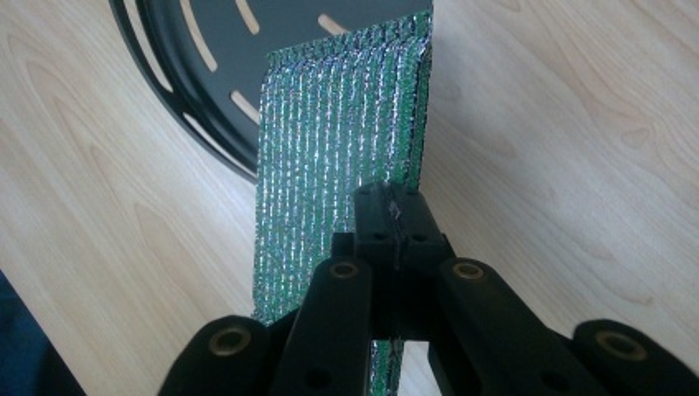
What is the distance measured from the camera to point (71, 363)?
27.3 cm

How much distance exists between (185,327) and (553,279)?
25.1cm

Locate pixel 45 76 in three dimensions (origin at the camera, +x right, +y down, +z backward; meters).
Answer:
(-0.237, -0.094, -0.277)

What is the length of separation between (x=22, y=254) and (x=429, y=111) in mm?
330

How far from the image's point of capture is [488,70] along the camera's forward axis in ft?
0.742

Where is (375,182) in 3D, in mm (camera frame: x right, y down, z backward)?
(9, -5, -129)

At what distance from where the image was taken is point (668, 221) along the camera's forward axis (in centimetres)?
21.0

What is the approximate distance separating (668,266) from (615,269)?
0.028 meters

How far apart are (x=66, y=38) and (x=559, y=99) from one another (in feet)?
1.172

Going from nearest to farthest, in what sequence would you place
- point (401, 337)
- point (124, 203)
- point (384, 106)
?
point (401, 337), point (384, 106), point (124, 203)

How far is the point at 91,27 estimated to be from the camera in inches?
10.66

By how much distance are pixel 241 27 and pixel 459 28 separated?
14.9cm

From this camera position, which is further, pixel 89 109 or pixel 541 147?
pixel 89 109

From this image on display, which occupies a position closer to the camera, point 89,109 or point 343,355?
point 343,355

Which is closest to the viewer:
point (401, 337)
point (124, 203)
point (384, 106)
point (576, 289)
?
point (401, 337)

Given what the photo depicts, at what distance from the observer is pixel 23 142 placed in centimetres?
28.1

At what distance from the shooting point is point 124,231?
267 mm

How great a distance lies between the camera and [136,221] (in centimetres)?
26.5

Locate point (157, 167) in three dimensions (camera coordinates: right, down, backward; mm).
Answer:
(-141, -22, -263)

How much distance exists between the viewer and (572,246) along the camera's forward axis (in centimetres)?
21.8

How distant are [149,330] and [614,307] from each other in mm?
313

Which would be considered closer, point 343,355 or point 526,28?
point 343,355

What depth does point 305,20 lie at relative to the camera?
0.801 feet
